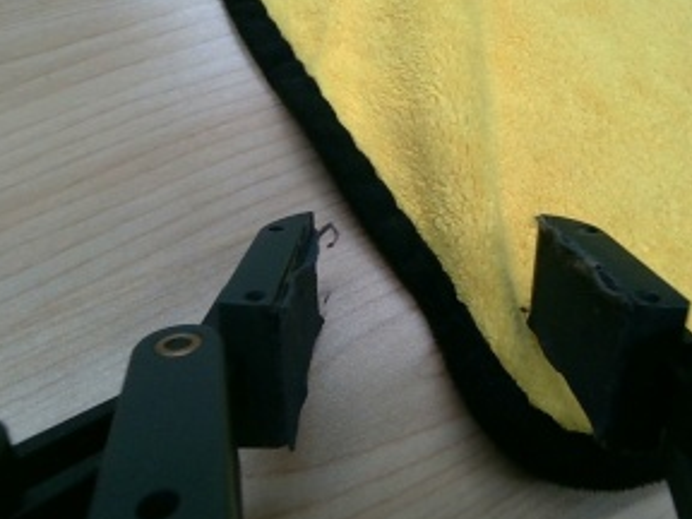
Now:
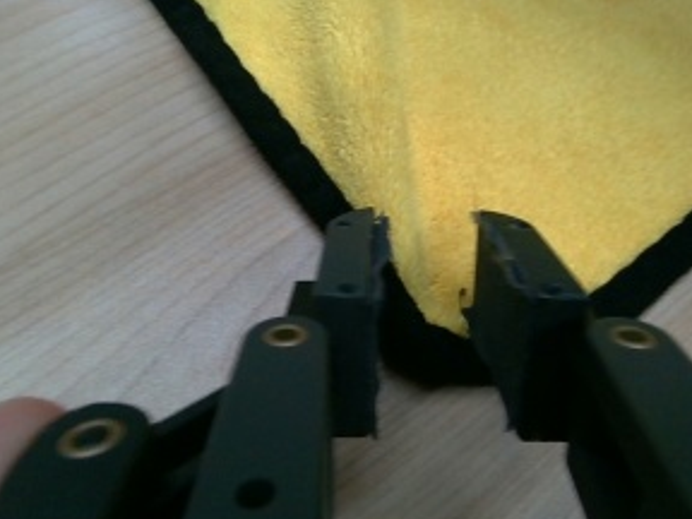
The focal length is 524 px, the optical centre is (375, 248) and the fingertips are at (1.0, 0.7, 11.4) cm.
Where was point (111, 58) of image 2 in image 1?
[171, 111]
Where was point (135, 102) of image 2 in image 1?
[188, 159]
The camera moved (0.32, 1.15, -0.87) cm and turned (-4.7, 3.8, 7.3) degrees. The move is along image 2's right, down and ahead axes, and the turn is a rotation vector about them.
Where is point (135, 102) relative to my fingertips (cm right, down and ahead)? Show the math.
Same point in image 1: (188, 159)
Lens distortion: small
Without the rotation = (188, 159) rotated by (4.7, -3.8, -7.3) degrees = (131, 139)
Disparity in y = 139 - 102 = 37 px
Pixels from centre = 139 - 248 = -109 px
Depth = (focal length · move down - pixels from centre · move ahead) / disparity = (524 · 1.15 - (-109) · (-0.87)) / 37 = (602.6 - 94.83) / 37 = 507.77 / 37 = 13.7 cm
Right of the camera = (x - centre x) · depth / focal length = (135 - 375) · 13.7 / 524 = -6.3 cm
Down from the camera = (y - centre y) · depth / focal length = (102 - 248) · 13.7 / 524 = -3.8 cm
Offset = (right, down, depth) - fingertips = (-6.3, -3.8, 13.7) - (1.0, 0.7, 11.4) = (-7.3, -4.5, 2.3) cm
Between the fingers? no
